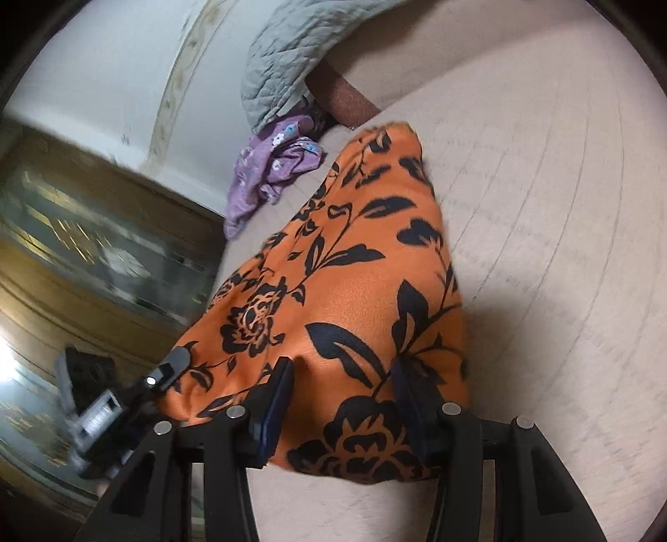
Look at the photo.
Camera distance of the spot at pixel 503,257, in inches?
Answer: 5.2 inches
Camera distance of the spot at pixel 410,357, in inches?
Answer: 4.2 inches
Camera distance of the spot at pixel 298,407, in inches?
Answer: 4.1 inches
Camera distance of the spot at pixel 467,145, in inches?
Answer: 7.3 inches
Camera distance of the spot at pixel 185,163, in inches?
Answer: 36.0 inches
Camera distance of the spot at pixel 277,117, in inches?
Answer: 16.3 inches
